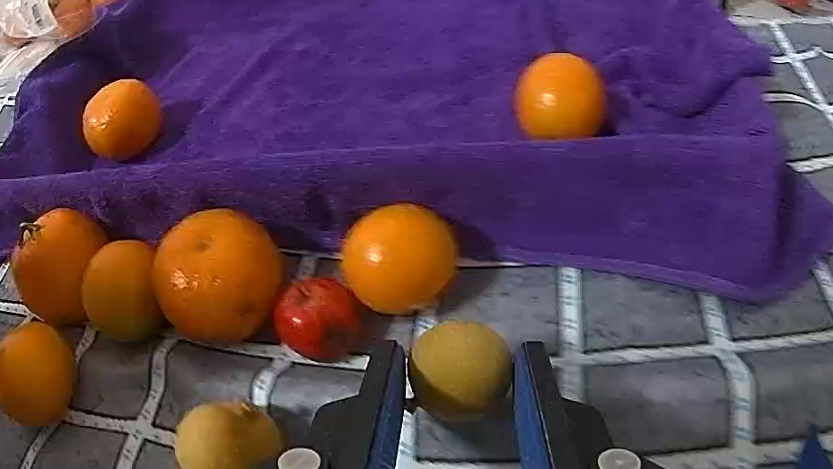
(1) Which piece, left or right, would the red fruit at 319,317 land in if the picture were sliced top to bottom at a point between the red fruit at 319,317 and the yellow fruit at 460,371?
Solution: Left
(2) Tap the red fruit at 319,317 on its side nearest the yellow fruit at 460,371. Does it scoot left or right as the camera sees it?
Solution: Left
